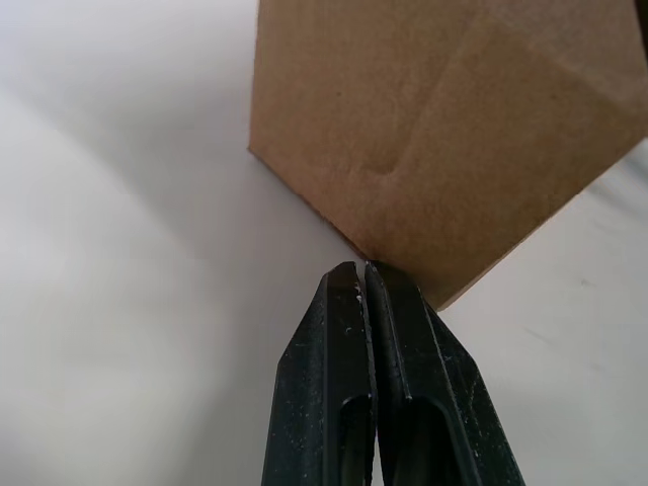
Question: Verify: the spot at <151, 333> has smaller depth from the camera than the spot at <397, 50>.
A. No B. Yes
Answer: A.

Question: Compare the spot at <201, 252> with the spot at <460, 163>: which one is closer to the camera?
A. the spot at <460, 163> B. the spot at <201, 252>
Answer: A.

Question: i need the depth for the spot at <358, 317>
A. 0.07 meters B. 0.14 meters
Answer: A.

